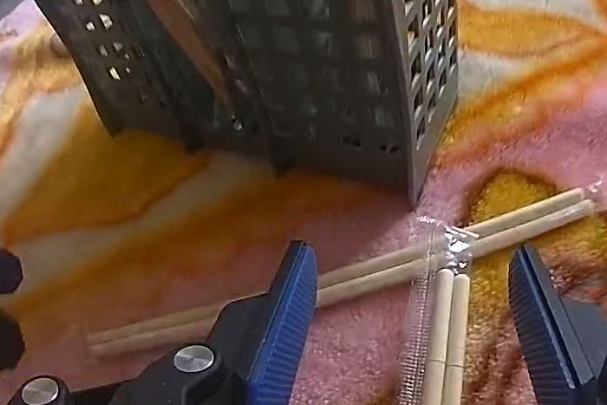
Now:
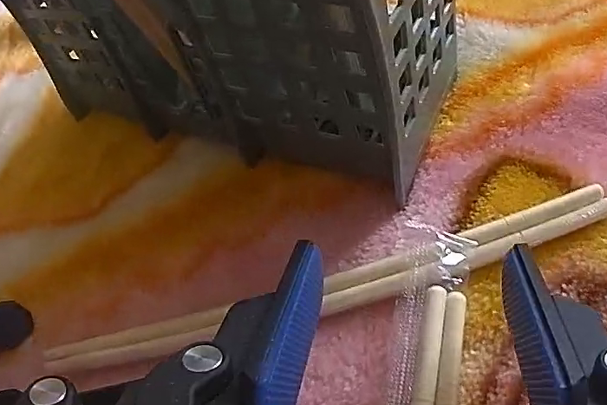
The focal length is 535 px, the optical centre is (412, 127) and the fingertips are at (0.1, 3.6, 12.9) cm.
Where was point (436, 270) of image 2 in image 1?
[445, 257]
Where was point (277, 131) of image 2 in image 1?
[306, 144]
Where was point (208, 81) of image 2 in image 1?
[249, 100]
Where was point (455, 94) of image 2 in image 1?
[457, 116]
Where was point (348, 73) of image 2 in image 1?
[371, 94]
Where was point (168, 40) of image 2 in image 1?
[212, 64]
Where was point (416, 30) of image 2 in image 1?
[427, 60]
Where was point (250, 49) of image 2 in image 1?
[290, 73]
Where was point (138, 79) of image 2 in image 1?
[180, 98]
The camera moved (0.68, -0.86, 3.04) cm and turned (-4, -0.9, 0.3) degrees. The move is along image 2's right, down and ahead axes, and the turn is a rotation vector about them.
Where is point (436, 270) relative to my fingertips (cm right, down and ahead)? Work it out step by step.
Match in image 1: (445, 257)
Lens distortion: small
Without the rotation = (445, 257) rotated by (4, 0.9, -0.3) degrees = (453, 218)
Shift in y = 218 − 270 = -52 px
Pixels from centre = 218 − 127 = 91 px
Depth = (focal length × move down − pixels from centre × move ahead) / shift = (535 × (-0.86) − 91 × 3.04) / (-52) = (-460.1 − 276.64) / (-52) = -736.74 / (-52) = 14.2 cm
Right of the camera = (x − centre x) × depth / focal length = (436 − 412) × 14.2 / 535 = 0.6 cm
Down from the camera = (y − centre y) × depth / focal length = (270 − 127) × 14.2 / 535 = 3.8 cm
Offset = (right, down, depth) − fingertips = (0.6, 3.8, 14.2) − (0.1, 3.6, 12.9) = (0.5, 0.2, 1.3) cm
Between the fingers? maybe
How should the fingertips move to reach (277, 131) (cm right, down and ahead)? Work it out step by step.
Match in image 1: (306, 144)
Lens distortion: small
Without the rotation = (306, 144) rotated by (4, 0.9, -0.3) degrees = (315, 107)
Shift in x = 315 − 277 = 38 px
Pixels from centre = 315 − 412 = -97 px
Depth = (focal length × move right − pixels from centre × move ahead) / shift = (535 × 0.68 − (-97) × 3.04) / 38 = (363.8 − (-294.88)) / 38 = 658.68 / 38 = 17.3 cm
Right of the camera = (x − centre x) × depth / focal length = (277 − 412) × 17.3 / 535 = -4.4 cm
Down from the camera = (y − centre y) × depth / focal length = (131 − 127) × 17.3 / 535 = 0.1 cm
Offset = (right, down, depth) − fingertips = (-4.4, 0.1, 17.3) − (0.1, 3.6, 12.9) = (-4.5, -3.5, 4.4) cm
Between the fingers? no
